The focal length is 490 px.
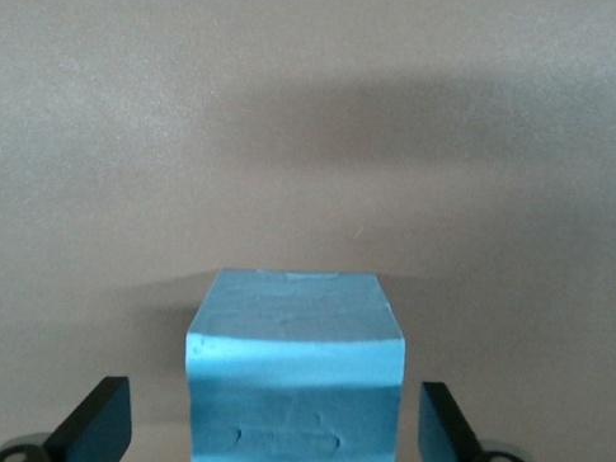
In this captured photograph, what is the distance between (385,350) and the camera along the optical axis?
0.430 feet

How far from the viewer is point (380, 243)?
0.18 meters

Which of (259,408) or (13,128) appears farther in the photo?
(13,128)

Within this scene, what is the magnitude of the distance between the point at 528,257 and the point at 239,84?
12.4cm

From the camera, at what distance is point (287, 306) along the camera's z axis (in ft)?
0.51

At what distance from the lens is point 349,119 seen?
173mm

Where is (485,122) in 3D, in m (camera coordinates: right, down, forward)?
(0.063, -0.039, 0.174)

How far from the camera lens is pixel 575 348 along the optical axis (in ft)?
0.64

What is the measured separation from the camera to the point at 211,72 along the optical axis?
0.550 feet

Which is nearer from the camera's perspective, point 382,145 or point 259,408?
point 259,408

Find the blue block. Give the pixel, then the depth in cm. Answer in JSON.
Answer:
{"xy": [291, 416], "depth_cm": 13.3}

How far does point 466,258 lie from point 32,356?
0.17 meters

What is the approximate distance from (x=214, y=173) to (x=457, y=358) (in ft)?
0.39

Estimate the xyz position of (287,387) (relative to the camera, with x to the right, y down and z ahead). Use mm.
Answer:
(-5, 42, 131)

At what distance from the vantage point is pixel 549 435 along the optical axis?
203 millimetres

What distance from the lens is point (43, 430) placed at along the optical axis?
19.5 cm

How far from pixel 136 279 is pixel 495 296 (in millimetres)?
136
